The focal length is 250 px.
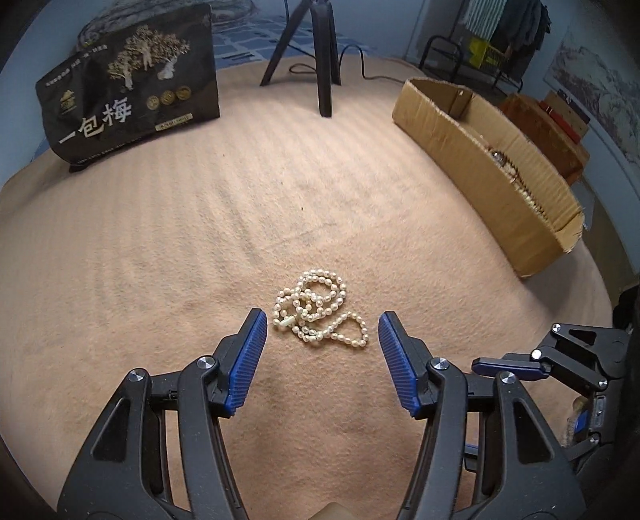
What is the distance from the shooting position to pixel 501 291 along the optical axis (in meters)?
0.18

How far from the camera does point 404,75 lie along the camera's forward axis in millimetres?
416

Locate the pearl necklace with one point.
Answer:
(320, 312)

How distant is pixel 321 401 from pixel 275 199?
14.9 centimetres

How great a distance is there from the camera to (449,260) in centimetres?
18.3

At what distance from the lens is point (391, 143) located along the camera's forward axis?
0.25 metres

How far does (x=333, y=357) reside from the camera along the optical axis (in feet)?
0.45

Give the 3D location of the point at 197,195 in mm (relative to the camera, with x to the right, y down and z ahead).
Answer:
(-103, -47, 183)

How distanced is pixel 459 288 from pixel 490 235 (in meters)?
0.08

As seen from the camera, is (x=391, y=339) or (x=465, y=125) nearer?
(x=391, y=339)

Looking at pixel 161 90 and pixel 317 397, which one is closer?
pixel 317 397

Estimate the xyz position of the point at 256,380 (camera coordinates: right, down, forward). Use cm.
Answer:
(-3.7, 7.4, 12.6)

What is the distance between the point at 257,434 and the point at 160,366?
72 mm

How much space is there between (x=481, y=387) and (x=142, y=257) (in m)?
0.21

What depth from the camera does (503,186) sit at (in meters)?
0.17

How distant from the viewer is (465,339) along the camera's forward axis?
5.99 inches

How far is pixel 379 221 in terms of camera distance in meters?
0.19

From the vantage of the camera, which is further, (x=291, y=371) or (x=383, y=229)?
(x=383, y=229)
